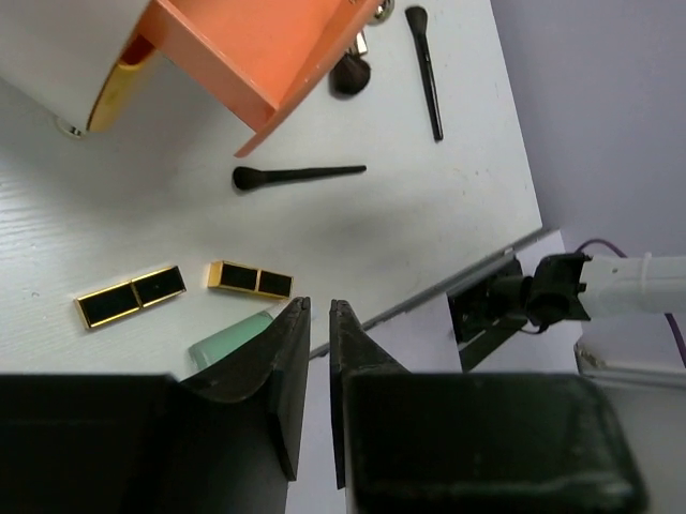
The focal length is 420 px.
How far away from the viewer does the tube at (227, 337) sit?
=> I'd say 35.6cm.
Where along the depth axis is the cases at (132, 297), counting from the camera?
=> Around 31.3cm.
Pixel (109, 435) is how far from the camera?
=> The camera is 3.1cm from pixel (109, 435).
Let me know the depth of pixel (133, 296).
=> I'd estimate 31.4cm.
Depth-wise, how much farther is pixel (676, 161) than pixel (334, 364)?
=> 57.4cm more distance.
Say the depth of pixel (525, 126).
=> That's 80.5cm.
Give the depth of pixel (317, 209) relative to the camera.
=> 45.6cm from the camera.
